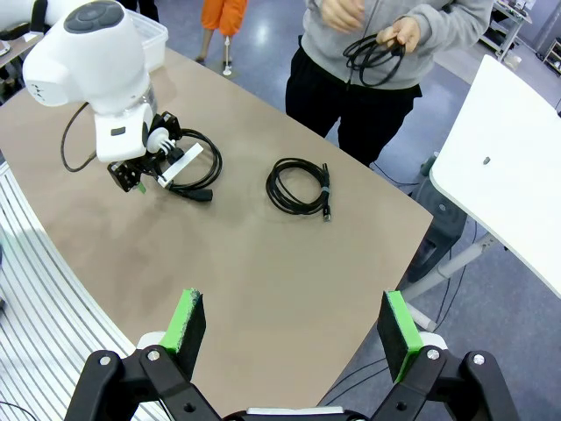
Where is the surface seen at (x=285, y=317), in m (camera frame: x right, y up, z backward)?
(0.007, -0.171, -0.522)

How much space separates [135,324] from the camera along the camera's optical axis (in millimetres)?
479

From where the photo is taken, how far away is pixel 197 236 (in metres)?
0.574

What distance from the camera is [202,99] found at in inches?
29.80

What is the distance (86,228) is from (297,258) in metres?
0.421

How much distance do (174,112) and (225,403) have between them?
64.6 centimetres

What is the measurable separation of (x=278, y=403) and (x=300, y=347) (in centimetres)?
10.1

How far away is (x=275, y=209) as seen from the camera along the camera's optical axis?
625mm

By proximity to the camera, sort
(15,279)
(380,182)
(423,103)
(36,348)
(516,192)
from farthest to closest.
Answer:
(423,103) → (516,192) → (380,182) → (15,279) → (36,348)

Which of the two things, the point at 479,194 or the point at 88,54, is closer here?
the point at 88,54

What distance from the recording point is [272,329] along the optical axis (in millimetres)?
509

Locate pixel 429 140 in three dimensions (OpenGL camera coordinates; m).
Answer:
(1.081, 0.560, -2.104)

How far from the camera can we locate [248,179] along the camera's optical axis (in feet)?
2.136

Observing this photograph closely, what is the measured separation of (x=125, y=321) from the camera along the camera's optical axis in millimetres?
478

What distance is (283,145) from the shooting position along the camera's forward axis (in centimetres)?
71.0

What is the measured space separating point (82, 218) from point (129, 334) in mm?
258

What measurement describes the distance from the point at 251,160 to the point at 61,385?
59.2 cm

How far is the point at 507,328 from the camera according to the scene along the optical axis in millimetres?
1455

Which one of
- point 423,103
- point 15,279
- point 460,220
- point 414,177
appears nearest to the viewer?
point 15,279

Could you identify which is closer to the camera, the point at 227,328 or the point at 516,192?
the point at 227,328

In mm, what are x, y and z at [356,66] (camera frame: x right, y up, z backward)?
(188, 377, -717)

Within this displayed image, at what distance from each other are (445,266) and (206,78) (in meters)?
1.026

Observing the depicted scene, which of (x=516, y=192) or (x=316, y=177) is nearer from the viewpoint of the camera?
(x=316, y=177)
